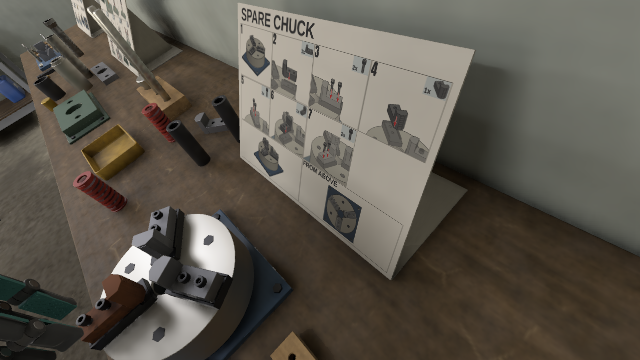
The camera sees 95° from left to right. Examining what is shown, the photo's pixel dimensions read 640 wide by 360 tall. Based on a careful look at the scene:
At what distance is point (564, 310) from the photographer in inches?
13.61

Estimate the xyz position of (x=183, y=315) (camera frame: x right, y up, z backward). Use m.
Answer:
(-0.174, -0.173, -0.377)

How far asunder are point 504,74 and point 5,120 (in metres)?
4.167

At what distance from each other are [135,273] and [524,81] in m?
0.566

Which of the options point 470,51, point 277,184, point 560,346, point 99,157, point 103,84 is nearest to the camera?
point 470,51

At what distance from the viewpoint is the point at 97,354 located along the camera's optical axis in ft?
4.413

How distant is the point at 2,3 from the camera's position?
2.903 meters

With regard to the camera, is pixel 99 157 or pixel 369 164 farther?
pixel 99 157

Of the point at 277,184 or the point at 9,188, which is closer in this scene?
the point at 277,184

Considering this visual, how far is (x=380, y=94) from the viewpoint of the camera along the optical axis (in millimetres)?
344

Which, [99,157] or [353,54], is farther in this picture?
[99,157]

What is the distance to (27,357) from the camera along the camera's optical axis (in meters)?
0.275

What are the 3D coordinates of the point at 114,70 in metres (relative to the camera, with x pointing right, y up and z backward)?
(-0.854, 0.455, -1.227)

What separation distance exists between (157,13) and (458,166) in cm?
130.6

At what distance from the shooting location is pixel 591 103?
28.8 cm

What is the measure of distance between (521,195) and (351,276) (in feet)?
0.910

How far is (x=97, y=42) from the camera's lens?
60.91 inches

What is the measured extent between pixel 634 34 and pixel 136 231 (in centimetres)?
76.9

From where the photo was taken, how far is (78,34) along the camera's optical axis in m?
1.758

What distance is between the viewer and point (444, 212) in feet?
1.497

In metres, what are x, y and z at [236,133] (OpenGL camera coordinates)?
(-0.192, 0.107, -0.677)

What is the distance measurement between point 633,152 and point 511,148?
116 millimetres

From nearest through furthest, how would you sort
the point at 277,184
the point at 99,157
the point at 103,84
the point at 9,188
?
the point at 277,184 < the point at 99,157 < the point at 103,84 < the point at 9,188
